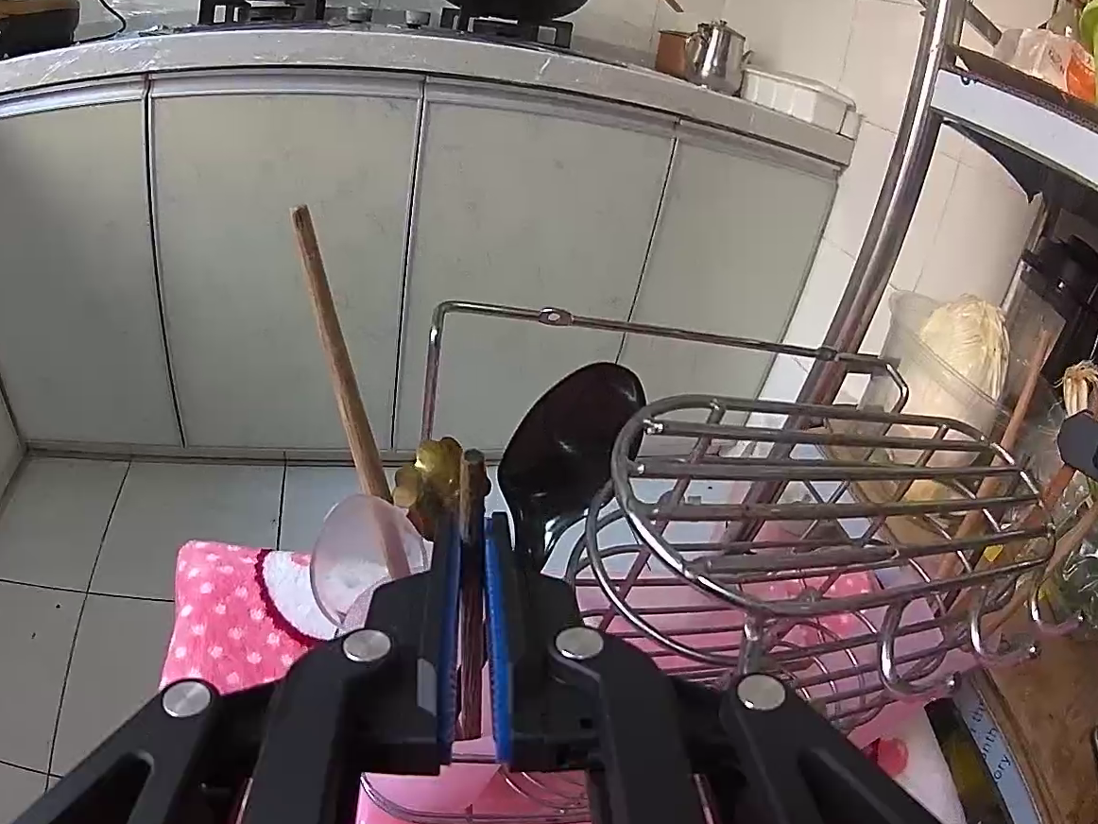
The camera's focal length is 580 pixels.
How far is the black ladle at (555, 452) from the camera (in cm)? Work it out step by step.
True span ≈ 2.7 cm
Edges: (520, 424), (600, 487)
Span in the image = sqrt((600 - 520)^2 + (487 - 424)^2) = 102 px
Distance = focal length * true span / span in the image = 580 * 2.7 / 102 = 15.4 cm
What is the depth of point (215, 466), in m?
1.06
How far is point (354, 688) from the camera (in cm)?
7.0
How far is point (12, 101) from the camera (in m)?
0.58
